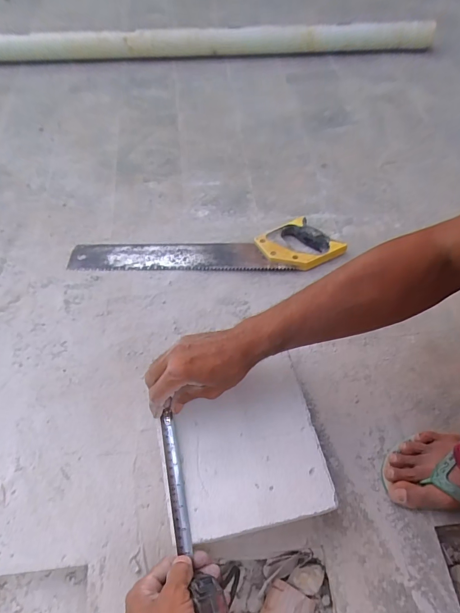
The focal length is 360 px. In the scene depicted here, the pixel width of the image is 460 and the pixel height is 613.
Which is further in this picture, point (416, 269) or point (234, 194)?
point (234, 194)

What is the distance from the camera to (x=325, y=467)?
0.403 meters

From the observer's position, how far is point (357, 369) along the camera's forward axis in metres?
0.573

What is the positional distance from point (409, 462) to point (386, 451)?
3.6 centimetres

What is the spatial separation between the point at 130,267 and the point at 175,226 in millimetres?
138

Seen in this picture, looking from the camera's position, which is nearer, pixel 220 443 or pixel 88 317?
pixel 220 443

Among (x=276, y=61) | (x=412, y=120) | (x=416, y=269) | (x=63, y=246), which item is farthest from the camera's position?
(x=276, y=61)

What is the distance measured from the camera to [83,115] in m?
1.051

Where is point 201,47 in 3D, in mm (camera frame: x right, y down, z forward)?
(-79, -711, 1241)

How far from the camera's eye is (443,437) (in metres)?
0.466

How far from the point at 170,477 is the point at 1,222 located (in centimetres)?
68.0

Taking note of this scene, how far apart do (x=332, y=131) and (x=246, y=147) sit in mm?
243

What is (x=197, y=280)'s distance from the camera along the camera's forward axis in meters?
0.706

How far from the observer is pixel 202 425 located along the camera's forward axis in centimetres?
44.4

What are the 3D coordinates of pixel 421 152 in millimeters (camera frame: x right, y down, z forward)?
(462, -346, 954)

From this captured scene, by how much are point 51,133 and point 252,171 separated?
50.2 cm

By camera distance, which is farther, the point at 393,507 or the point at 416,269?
the point at 393,507

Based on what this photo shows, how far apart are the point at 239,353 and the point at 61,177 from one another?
0.692 metres

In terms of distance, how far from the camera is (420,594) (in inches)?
14.35

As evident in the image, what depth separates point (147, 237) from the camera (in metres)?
0.775

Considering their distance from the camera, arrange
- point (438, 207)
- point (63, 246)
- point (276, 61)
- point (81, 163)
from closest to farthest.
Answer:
point (63, 246) < point (438, 207) < point (81, 163) < point (276, 61)

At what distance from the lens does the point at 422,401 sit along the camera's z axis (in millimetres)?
530

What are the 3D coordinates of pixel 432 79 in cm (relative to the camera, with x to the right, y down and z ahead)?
(57.8, -60.9, 117.7)
